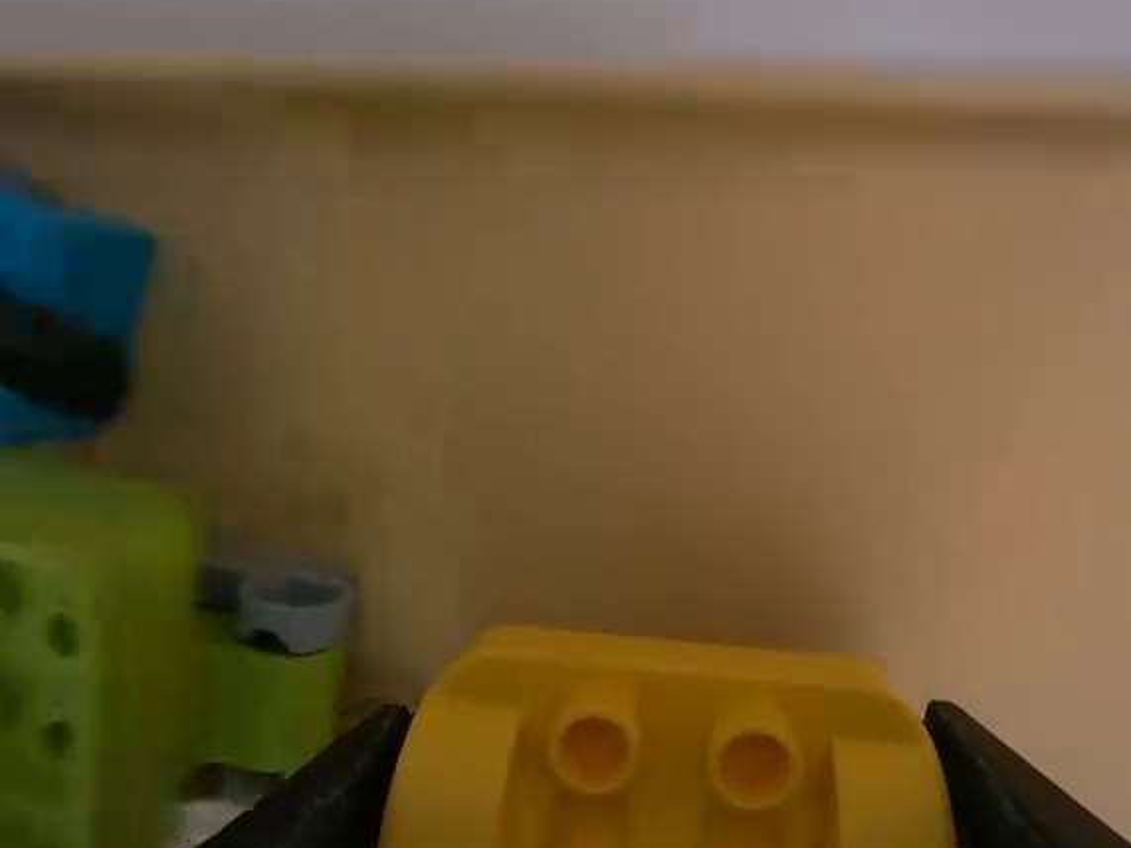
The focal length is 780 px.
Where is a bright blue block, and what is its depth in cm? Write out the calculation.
Position in the image: (90, 274)
Edge pixels: (78, 209), (78, 438)
Size in the image = 438 − 209 = 229 px
True size ≈ 3.3 cm
Depth = focal length × true size ÷ size in the image = 780 × 3.3 ÷ 229 = 11.2 cm
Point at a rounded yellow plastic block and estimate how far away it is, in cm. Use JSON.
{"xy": [674, 779], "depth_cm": 7.5}
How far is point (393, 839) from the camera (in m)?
0.07
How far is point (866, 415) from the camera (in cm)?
10.9
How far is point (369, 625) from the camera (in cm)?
12.3
